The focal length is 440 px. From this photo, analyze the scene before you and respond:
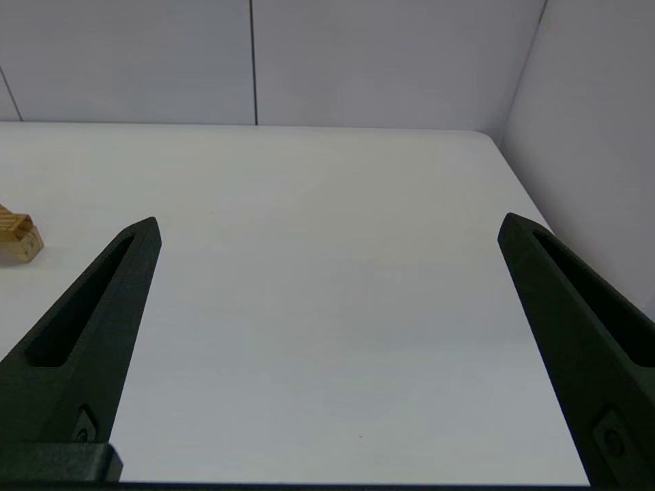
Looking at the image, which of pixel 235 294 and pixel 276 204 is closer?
pixel 235 294

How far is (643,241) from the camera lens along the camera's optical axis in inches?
15.41

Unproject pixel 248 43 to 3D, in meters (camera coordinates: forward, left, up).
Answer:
(0.597, 0.111, 0.278)

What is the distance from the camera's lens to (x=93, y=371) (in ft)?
0.26

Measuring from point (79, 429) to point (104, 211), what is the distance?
46.6 cm

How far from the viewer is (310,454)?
0.925 feet

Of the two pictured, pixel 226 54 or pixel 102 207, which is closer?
pixel 102 207

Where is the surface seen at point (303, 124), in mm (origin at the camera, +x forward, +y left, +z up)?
(677, 39, 186)

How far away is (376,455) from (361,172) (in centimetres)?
37.5

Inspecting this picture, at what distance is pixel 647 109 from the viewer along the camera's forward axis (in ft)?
1.30

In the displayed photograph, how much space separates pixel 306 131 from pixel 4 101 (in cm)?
46.9

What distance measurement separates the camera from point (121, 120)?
66.1 cm

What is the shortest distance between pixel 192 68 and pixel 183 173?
0.560ft

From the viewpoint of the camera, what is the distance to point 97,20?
0.57 m

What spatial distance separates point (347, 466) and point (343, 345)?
0.318 ft

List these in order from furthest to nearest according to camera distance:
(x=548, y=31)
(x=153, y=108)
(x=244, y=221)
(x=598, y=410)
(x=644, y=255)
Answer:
(x=153, y=108), (x=548, y=31), (x=244, y=221), (x=644, y=255), (x=598, y=410)

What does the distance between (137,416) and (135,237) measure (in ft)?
0.78

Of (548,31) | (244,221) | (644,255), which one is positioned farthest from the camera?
(548,31)

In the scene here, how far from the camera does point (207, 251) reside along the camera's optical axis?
0.44 m

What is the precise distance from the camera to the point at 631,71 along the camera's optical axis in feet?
1.37

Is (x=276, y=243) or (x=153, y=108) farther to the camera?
(x=153, y=108)

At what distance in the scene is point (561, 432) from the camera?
0.31 metres

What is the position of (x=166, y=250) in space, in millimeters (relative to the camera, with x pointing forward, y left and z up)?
(433, 164, -5)
